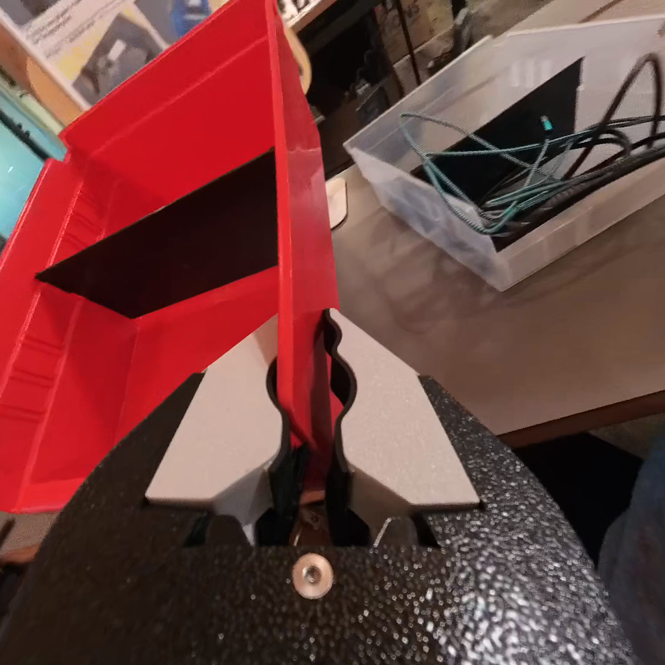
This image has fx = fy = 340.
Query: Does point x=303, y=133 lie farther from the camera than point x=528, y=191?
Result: no
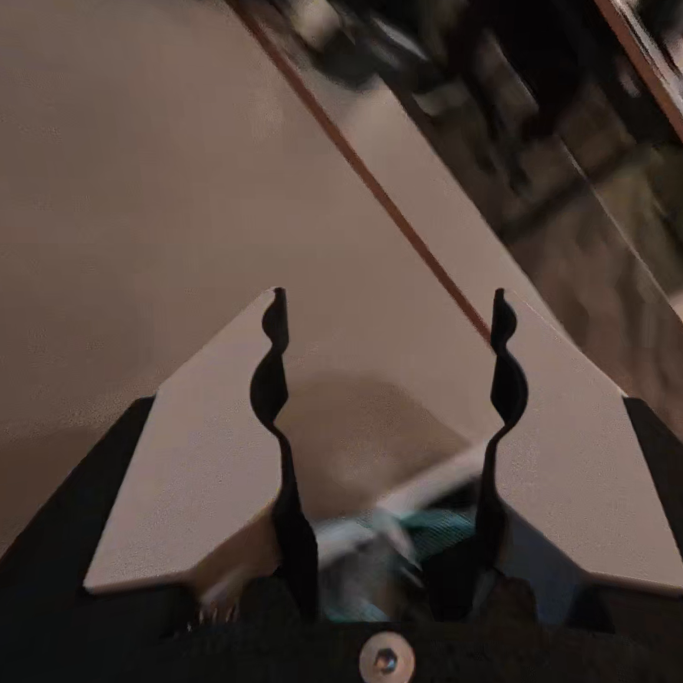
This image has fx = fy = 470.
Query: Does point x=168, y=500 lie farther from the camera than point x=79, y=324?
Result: no
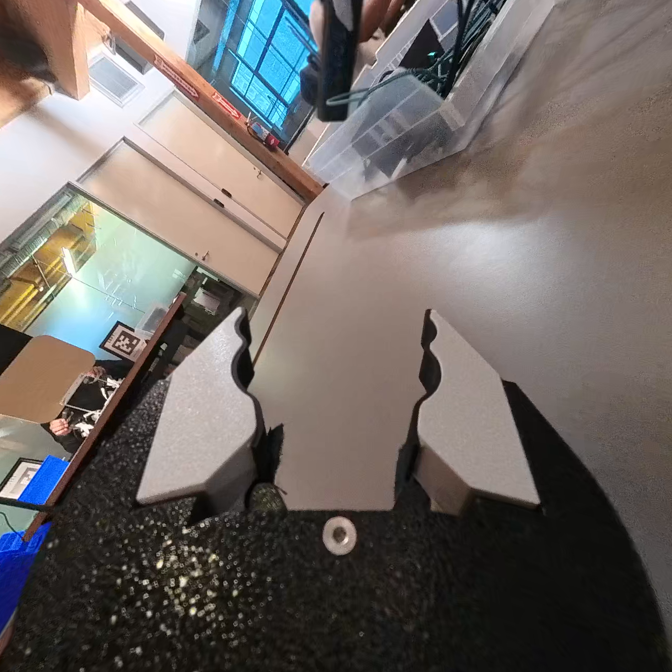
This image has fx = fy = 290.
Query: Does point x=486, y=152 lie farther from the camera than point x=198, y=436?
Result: yes
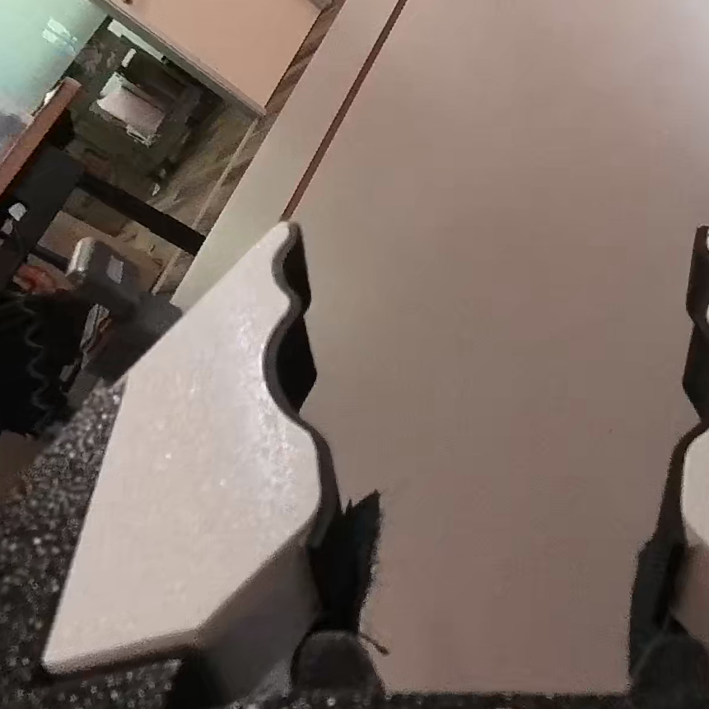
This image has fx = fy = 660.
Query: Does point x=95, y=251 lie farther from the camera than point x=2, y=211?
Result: no
